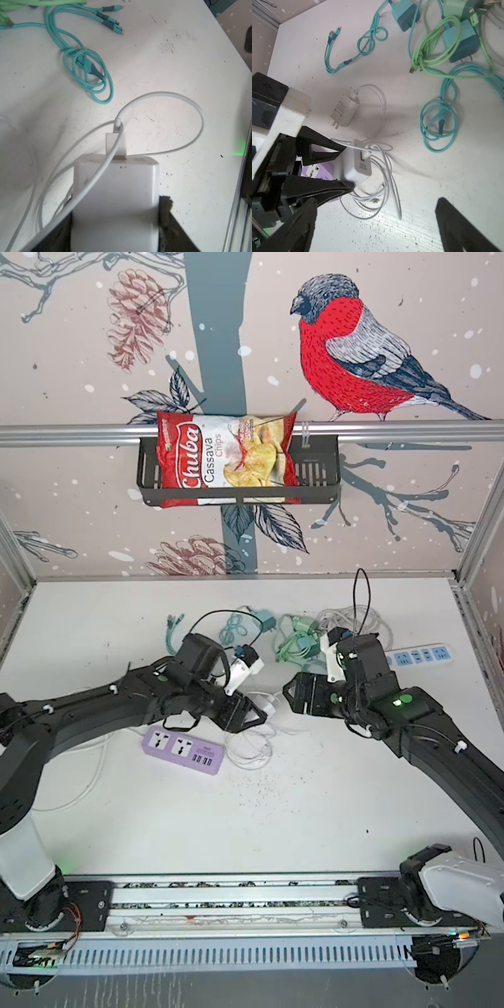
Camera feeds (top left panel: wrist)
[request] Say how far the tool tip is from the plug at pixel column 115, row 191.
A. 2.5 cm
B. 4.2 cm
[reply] A.
